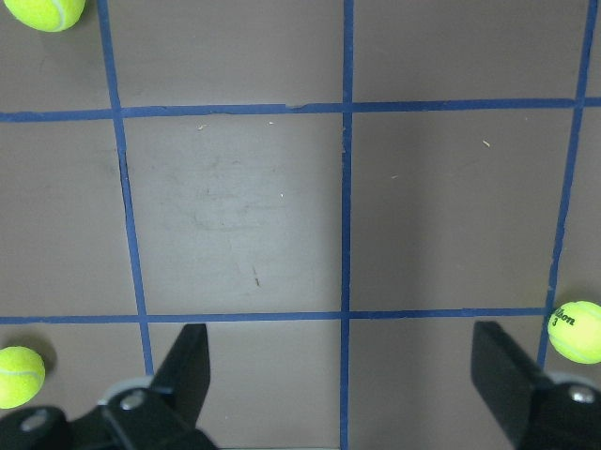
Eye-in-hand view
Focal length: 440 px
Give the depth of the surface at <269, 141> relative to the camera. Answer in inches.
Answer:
18.2
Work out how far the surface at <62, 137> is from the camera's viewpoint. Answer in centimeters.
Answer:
46.1
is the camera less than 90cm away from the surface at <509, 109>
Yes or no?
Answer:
Yes
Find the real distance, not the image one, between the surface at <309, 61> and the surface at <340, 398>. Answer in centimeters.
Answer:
40.1
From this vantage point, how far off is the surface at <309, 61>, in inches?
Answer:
17.4
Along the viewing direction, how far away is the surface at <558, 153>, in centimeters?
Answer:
46.7
